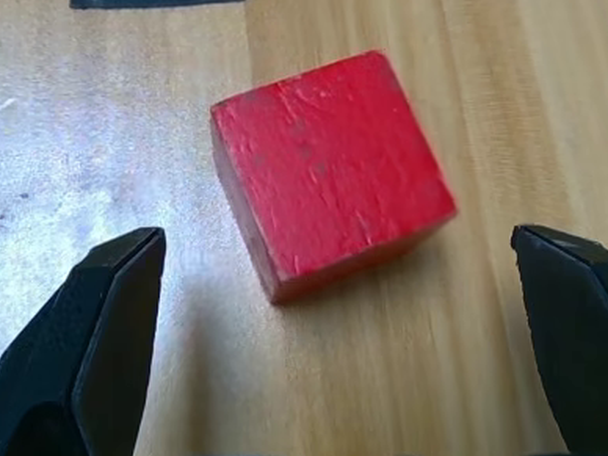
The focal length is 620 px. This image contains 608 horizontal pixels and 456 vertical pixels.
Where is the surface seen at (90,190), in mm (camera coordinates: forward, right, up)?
(154, -54, 10)

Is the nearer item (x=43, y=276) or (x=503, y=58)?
(x=43, y=276)

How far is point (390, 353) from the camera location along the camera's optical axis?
0.503 ft

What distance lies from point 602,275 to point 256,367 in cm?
8.2

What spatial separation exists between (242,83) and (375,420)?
9.3 centimetres

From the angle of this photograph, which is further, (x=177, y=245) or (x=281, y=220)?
(x=177, y=245)

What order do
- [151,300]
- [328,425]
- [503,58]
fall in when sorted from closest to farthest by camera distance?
[151,300] → [328,425] → [503,58]

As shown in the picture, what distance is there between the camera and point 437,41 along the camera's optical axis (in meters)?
0.176

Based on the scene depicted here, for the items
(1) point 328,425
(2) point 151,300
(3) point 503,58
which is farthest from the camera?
(3) point 503,58

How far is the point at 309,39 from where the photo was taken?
0.563 feet

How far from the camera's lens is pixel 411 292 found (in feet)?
0.517

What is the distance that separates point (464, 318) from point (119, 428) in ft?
0.310

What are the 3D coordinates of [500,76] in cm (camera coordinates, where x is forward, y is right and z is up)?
(17.6, 5.5, 4.3)

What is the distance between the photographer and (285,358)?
150 millimetres

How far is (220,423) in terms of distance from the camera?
144 mm

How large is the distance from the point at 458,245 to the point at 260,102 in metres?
0.069

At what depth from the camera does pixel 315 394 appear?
0.488 feet

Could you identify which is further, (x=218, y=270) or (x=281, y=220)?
(x=218, y=270)

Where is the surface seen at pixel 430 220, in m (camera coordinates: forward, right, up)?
(0.121, 0.024, 0.002)

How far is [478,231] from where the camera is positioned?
16.4 centimetres

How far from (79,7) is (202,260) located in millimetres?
79

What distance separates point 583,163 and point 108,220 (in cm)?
12.8

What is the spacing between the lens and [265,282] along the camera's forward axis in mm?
139
